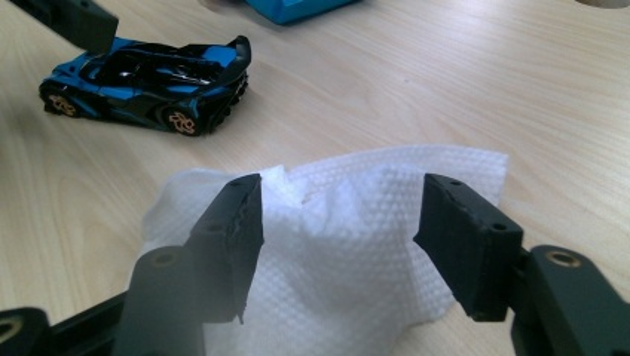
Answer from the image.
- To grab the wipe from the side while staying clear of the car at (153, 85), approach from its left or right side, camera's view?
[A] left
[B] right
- [B] right
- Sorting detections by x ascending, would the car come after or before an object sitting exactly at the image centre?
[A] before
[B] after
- [A] before
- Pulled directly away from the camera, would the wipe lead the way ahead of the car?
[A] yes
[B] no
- [B] no
